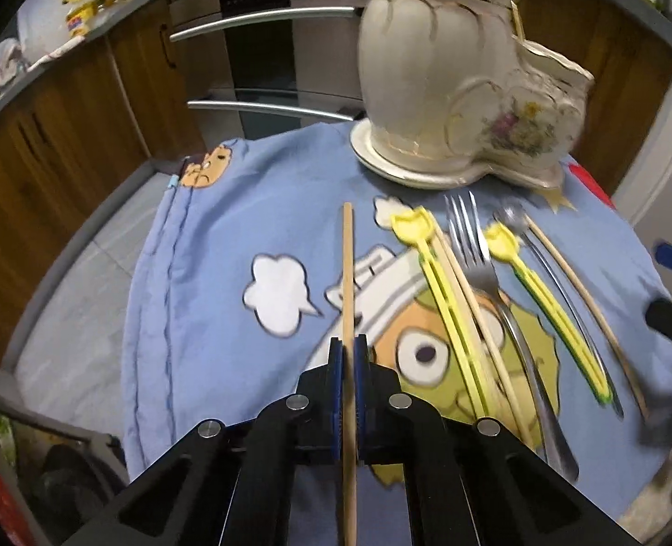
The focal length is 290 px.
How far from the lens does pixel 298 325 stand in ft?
0.445

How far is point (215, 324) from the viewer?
135 millimetres

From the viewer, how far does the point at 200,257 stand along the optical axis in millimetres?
156

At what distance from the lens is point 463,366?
120 millimetres

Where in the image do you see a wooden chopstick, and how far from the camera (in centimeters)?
(347, 267), 15.4 centimeters

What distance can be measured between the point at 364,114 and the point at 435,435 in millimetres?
547

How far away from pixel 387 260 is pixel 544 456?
0.457 ft

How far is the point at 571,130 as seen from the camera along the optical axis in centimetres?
12.4

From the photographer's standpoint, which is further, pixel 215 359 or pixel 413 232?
pixel 413 232

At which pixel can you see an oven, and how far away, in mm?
(266, 64), 466 mm

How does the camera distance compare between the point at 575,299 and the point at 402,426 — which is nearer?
the point at 402,426

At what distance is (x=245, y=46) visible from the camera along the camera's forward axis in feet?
1.449

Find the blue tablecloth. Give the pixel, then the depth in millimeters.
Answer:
(211, 295), 143 millimeters

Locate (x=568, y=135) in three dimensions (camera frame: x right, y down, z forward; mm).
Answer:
(155, -95, 127)

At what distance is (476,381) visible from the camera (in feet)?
0.381

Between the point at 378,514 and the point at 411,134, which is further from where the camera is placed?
the point at 411,134

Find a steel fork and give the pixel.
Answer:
[477, 258]

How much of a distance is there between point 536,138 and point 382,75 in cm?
10.9

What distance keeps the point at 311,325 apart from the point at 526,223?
16.4 cm

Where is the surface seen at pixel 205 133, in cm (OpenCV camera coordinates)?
(-40.5, -42.5, 73.4)

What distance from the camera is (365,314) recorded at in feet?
0.457
